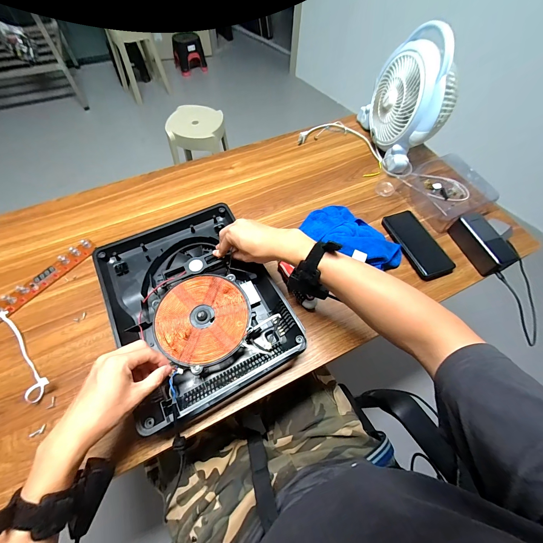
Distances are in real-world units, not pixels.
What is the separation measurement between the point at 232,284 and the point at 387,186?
0.493 m

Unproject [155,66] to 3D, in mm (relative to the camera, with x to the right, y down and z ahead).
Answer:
(-959, -1687, 2216)

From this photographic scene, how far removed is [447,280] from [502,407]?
1.207 ft

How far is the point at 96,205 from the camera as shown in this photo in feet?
2.056

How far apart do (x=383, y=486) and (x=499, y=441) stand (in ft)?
0.629

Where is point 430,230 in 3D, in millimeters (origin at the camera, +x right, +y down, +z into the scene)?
(372, -96, 630)

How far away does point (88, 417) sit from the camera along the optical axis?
302mm

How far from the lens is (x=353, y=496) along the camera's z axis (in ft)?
1.166

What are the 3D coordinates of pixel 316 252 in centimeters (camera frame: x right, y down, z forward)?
(6.5, -2.8, 39.2)

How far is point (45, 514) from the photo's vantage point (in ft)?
0.853

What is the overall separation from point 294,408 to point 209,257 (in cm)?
38.0

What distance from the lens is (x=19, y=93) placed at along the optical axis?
194.3cm

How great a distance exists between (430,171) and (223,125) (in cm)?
99.7

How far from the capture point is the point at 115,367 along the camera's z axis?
0.332 metres

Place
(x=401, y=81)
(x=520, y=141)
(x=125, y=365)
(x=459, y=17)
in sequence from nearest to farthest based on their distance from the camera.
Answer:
(x=125, y=365) → (x=401, y=81) → (x=520, y=141) → (x=459, y=17)

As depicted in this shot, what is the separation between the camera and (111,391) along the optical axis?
32.0 cm

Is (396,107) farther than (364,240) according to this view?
Yes

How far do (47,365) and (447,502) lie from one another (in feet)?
1.931

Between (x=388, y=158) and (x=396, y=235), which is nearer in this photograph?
(x=396, y=235)

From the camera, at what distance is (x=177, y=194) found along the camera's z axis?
0.653 m

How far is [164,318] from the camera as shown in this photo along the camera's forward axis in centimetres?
44.3

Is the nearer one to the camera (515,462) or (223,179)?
(515,462)

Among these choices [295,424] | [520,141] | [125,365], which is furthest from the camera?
[520,141]
